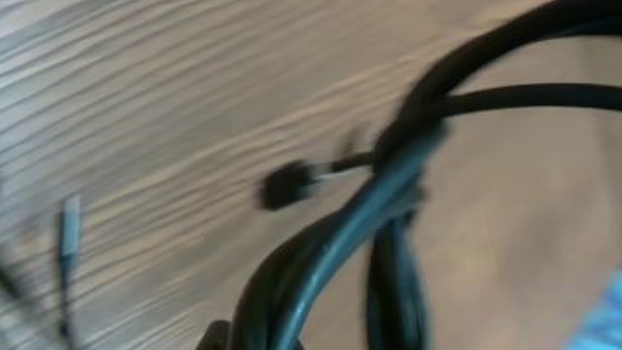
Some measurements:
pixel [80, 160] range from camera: 0.315 meters.
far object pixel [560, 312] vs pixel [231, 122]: Pixel [560, 312].
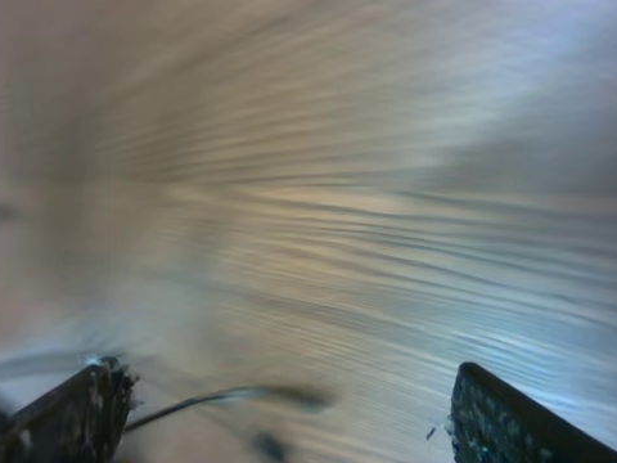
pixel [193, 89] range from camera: 0.264 meters.
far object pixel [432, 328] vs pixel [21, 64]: Pixel [21, 64].
